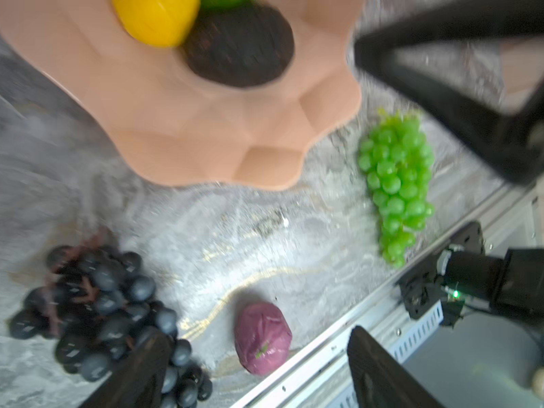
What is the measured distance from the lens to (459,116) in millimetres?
94

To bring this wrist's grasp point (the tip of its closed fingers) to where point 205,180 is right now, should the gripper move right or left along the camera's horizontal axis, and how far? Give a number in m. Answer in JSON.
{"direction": "left", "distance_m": 0.043}

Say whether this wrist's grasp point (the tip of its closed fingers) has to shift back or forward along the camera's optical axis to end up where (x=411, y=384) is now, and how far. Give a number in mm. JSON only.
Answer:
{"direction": "back", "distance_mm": 27}

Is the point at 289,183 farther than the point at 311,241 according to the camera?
No

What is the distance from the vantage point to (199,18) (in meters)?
0.170

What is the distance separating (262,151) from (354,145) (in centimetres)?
14.9

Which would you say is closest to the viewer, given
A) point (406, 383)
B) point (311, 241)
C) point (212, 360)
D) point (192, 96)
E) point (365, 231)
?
point (406, 383)

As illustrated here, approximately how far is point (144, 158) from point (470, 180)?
1.627ft

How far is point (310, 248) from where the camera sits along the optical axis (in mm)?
277

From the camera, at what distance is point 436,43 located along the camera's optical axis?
8.0 centimetres

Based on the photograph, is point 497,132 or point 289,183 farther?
point 289,183

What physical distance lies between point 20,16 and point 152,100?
0.076 meters

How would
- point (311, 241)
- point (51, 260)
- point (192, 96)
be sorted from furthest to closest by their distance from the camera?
1. point (311, 241)
2. point (192, 96)
3. point (51, 260)

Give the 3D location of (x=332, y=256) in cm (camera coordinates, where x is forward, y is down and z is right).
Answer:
(29.2, 6.3, 7.5)

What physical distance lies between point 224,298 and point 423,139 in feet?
0.868

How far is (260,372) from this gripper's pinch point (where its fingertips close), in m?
0.140

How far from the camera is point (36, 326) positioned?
13.0 cm

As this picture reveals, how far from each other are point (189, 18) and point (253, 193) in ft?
0.472

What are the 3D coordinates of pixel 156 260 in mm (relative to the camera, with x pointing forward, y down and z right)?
(203, 49, -107)

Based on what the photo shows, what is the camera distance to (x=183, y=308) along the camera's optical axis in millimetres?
216

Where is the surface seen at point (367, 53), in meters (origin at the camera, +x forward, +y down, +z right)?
(0.098, -0.058, 0.039)

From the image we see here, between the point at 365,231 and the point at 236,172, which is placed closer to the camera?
the point at 236,172

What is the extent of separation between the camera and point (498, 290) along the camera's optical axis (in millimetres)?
305

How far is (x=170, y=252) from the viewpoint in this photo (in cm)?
20.9

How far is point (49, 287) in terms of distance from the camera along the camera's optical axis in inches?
5.25

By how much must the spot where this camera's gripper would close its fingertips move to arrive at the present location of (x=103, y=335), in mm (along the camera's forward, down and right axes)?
(45, 25, -101)

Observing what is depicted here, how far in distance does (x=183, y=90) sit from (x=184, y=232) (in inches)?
4.71
